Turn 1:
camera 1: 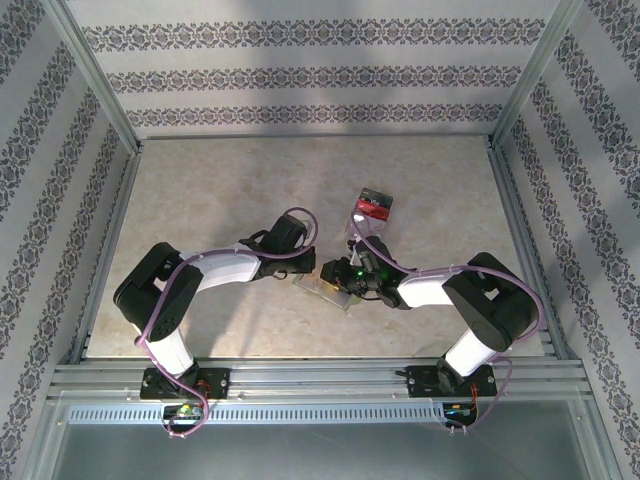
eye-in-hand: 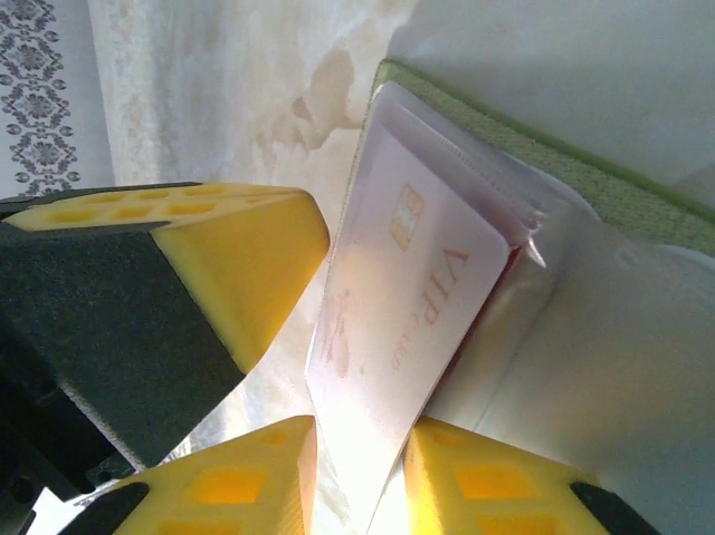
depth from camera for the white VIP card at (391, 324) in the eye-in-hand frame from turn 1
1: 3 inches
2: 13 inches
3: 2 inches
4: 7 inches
1
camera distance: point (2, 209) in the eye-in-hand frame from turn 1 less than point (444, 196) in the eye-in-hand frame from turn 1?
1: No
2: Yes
1
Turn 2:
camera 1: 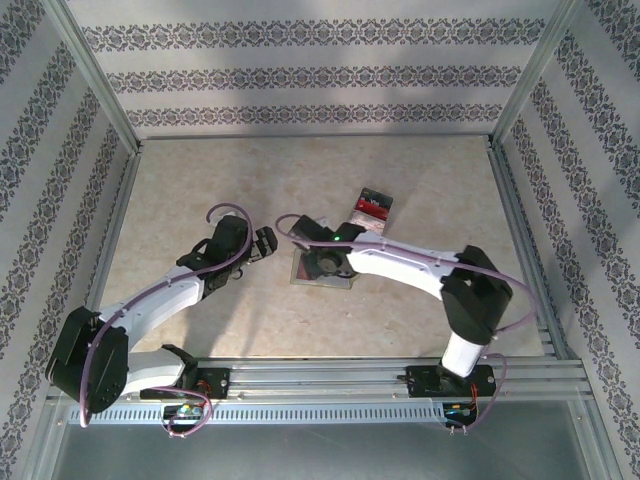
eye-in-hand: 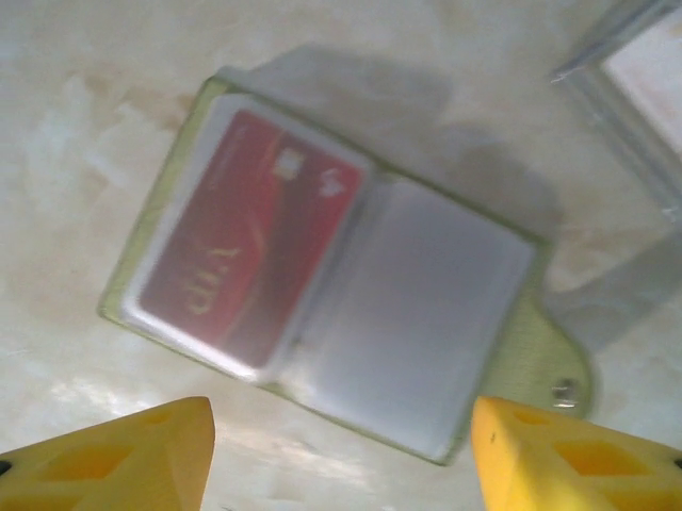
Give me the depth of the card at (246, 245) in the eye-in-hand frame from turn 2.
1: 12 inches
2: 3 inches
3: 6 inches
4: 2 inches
3
